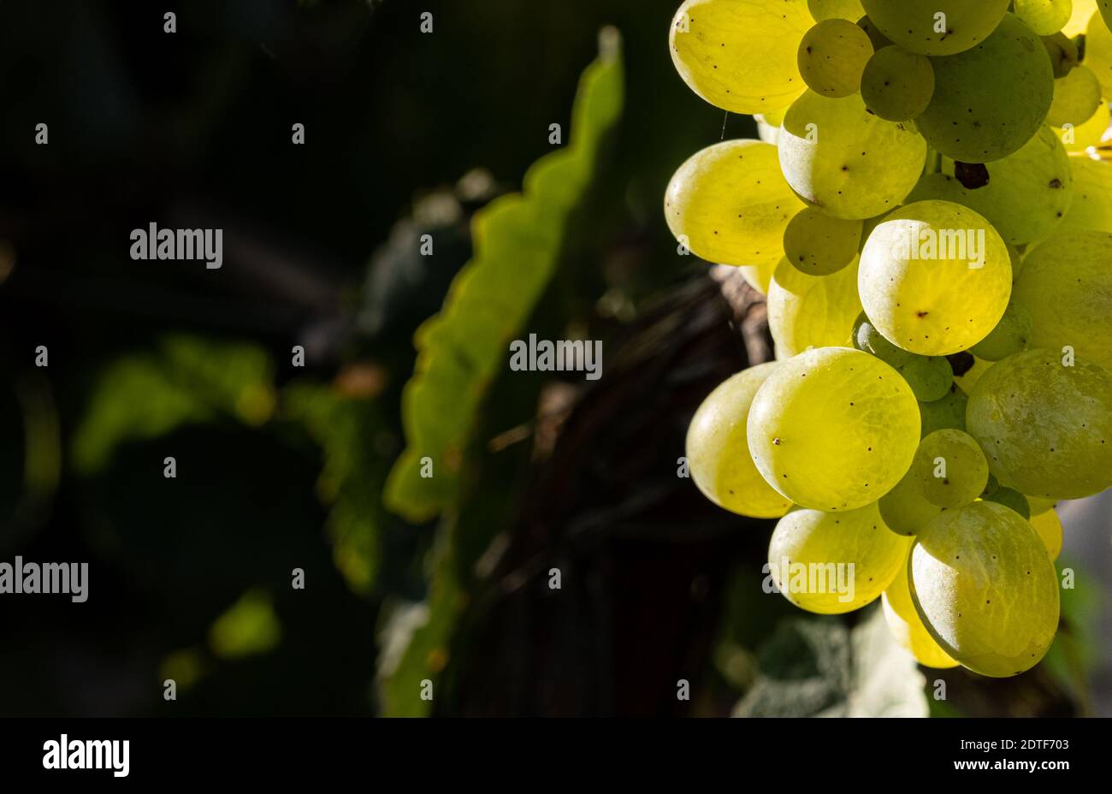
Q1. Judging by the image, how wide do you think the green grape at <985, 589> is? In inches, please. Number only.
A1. 0.7

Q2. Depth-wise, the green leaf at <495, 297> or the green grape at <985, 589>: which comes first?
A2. green grape

